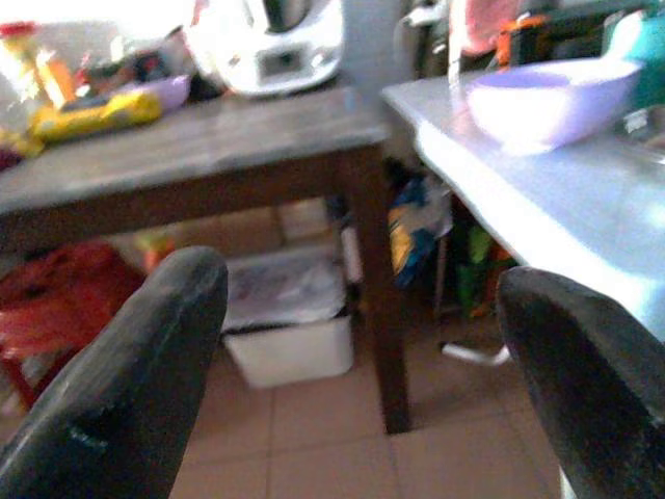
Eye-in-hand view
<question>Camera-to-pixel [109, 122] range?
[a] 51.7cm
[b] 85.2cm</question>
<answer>[b]</answer>
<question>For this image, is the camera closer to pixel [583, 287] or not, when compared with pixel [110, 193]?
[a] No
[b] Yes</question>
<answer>[b]</answer>
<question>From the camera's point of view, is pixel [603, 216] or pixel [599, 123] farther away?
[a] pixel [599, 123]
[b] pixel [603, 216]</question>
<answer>[a]</answer>
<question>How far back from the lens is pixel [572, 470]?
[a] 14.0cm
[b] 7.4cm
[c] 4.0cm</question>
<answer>[b]</answer>
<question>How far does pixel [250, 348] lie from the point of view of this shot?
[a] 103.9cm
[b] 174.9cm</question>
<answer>[a]</answer>
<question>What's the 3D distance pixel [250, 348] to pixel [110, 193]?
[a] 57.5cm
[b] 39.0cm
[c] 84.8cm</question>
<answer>[a]</answer>
